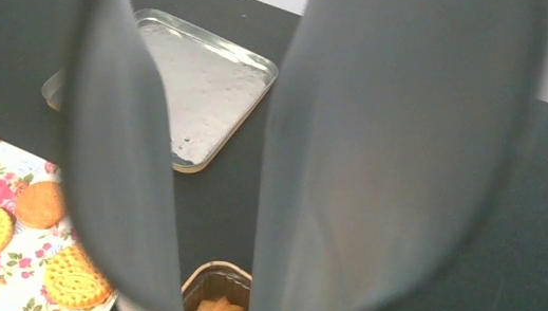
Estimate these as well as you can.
Does the camera see the spot at 209,44 at a greater distance than the spot at 22,171? Yes or no?

yes

Please give distance of the spot at 21,266 from the spot at 22,171. (Unit: m) Roughly is fine.

0.09 metres

How far does the camera sit from the spot at 164,6? (Unit: m) Roughly is fine.

0.56 metres

Could you check if the spot at 21,266 is closer to the camera than 0.2 metres? Yes or no?

no

How far are the spot at 21,120 and the spot at 209,44 from each other? (Unit: m) Roughly is fine.

0.22 metres

